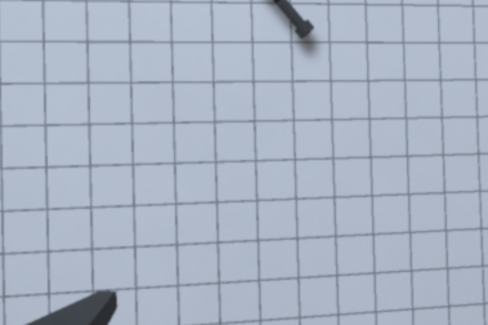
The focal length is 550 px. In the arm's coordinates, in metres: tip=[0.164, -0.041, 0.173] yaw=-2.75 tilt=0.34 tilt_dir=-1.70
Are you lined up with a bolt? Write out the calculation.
Bolt: at (281, 1)
Where the gripper would land: (279, 232)
Gap right in the picture ≈ -0.002 m
Gap up in the picture ≈ 0.097 m
Picture right, in the arm's axes = (cos(yaw), sin(yaw)) = (cos(-2.75), sin(-2.75)) = (-0.924, -0.382)
Picture up, in the arm's axes = (-sin(yaw), cos(yaw)) = (0.382, -0.924)
Move = gap right * picture right + gap up * picture up = -0.002 * (-0.924, -0.382) + 0.097 * (0.382, -0.924) = (0.039, -0.089) m
Goal = tip + move = (0.164, -0.041) + (0.039, -0.089) = (0.203, -0.130) m
Length of the move = sqrt(0.039^2 + (-0.089)^2) = 0.097 m
Lined up (within 0.02 m)? 0.097 >= 0.02, so no
